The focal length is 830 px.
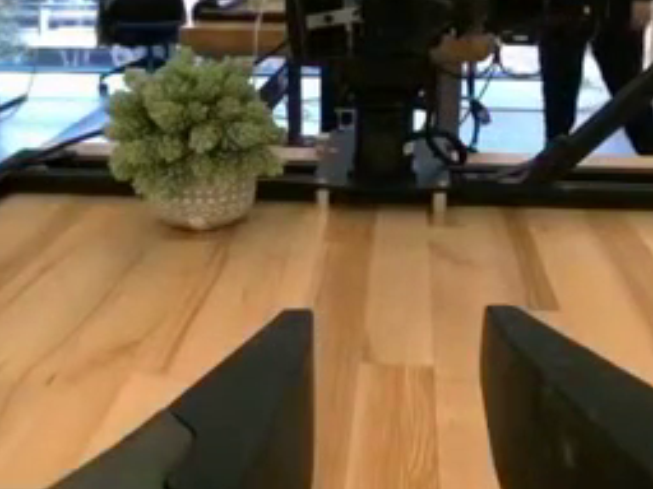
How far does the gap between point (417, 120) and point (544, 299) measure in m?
0.247

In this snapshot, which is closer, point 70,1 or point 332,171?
point 332,171

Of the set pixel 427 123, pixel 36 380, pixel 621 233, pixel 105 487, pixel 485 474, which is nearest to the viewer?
pixel 105 487

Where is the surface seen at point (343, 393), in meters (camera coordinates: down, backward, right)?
(0.084, -0.472, 0.009)

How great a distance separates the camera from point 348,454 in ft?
1.371

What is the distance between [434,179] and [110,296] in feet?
1.069

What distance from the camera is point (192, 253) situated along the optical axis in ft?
2.182

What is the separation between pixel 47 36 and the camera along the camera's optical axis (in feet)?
13.874

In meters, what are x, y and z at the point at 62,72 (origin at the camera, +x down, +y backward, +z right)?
(-0.904, -4.289, -1.386)

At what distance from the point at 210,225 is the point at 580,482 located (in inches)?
25.46

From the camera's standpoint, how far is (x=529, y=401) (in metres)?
0.088

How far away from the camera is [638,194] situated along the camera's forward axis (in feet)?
2.526

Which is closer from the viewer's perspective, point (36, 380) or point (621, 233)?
point (36, 380)

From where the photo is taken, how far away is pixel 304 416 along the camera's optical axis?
9.0 centimetres

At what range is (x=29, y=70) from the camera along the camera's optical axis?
4307 millimetres

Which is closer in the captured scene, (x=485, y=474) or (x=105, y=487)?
(x=105, y=487)

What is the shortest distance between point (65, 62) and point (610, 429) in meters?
4.520

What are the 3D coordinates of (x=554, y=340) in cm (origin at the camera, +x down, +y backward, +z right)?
(1.1, -9.4, 2.6)

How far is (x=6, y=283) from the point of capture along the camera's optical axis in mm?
611

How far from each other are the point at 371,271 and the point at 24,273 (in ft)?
0.862

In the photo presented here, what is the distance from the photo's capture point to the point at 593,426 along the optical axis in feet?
0.242

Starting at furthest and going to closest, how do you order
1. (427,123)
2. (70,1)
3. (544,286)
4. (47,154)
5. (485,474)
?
(70,1) → (47,154) → (427,123) → (544,286) → (485,474)

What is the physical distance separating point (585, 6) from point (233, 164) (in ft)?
0.974
